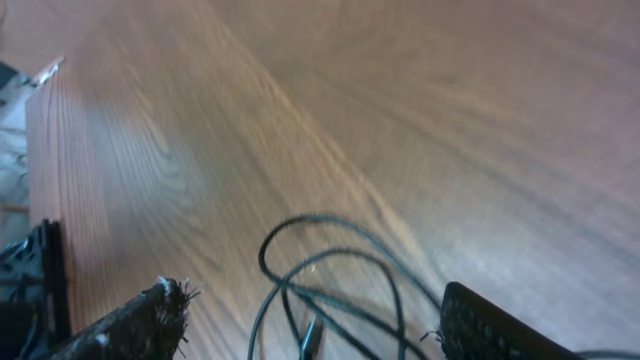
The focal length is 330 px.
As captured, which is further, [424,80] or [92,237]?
[92,237]

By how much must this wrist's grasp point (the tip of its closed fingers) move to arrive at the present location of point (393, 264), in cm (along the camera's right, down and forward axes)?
(6.0, 3.3, 16.1)

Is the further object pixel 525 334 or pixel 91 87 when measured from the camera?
pixel 91 87

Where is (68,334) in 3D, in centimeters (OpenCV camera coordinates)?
(-28.6, 17.9, 36.9)

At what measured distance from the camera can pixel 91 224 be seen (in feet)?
1.43

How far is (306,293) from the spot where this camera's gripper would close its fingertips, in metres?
0.19

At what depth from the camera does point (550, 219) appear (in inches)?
8.79

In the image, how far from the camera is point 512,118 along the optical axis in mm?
260

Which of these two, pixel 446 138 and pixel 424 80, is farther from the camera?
pixel 424 80

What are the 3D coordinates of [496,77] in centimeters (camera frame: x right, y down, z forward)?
(15.5, -8.7, 27.8)

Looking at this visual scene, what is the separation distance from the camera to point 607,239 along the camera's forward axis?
207mm

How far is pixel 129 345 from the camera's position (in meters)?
0.07

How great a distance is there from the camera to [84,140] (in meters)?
0.53

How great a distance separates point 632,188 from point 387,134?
0.17 meters

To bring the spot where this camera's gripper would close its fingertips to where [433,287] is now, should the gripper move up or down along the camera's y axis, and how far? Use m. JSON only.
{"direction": "down", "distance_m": 0.045}

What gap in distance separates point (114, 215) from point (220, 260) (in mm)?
196

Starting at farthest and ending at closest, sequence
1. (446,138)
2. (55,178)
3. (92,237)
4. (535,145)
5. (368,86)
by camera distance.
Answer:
(55,178), (92,237), (368,86), (446,138), (535,145)

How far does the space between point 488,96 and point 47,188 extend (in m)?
0.64

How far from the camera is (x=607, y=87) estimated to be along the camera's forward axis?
24.0 centimetres

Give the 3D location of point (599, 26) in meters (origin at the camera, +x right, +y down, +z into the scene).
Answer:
(0.227, -0.122, 0.259)

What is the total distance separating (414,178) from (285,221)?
4.94 inches

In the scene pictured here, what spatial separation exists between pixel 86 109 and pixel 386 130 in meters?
0.54

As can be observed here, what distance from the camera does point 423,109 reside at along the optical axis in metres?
0.29

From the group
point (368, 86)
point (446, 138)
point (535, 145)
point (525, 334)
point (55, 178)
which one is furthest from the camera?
point (55, 178)

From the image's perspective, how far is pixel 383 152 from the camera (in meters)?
0.29

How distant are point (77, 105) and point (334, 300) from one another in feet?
1.97

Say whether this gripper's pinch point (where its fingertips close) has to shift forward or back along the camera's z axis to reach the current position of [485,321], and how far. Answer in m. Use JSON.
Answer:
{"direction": "back", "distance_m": 0.024}
